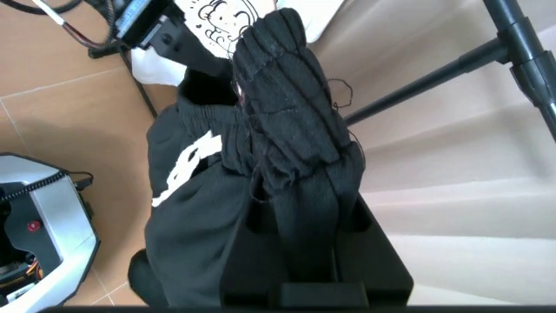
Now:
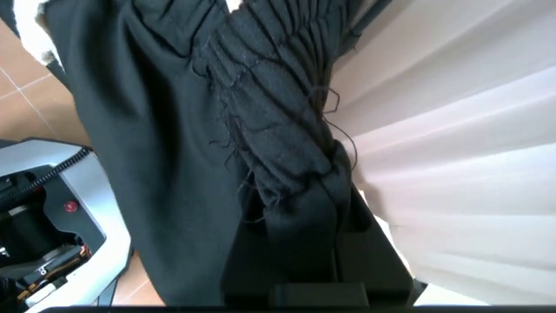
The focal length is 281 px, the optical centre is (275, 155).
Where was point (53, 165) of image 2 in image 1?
[26, 183]
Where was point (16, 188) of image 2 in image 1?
out of view
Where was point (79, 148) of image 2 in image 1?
[56, 170]
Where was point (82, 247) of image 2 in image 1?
[29, 266]
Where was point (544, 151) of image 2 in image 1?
[441, 242]
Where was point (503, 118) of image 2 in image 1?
[417, 211]
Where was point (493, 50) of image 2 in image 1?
[413, 163]
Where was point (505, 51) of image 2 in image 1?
[420, 166]
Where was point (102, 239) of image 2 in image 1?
[58, 261]
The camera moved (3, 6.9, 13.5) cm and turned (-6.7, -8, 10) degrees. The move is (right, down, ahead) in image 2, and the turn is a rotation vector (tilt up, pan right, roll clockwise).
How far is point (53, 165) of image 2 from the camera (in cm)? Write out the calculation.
In image 1: (26, 183)
Lens distortion: small
Corrected for the turn = (26, 183) rotated by (6.7, 8, -10) degrees = (96, 184)
Parallax in x = 96 - 53 = 43 px
Pixels from centre = 96 - 275 = -179 px
Depth = (focal length × move right - pixels from centre × move ahead) / parallax = (281 × 3 - (-179) × 13.5) / 43 = (843 - (-2416.5)) / 43 = 3259.5 / 43 = 75.8 cm
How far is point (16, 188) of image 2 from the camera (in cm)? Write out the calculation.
In image 1: out of view, so can't triangulate
Estimated depth ≈ 74.3 cm
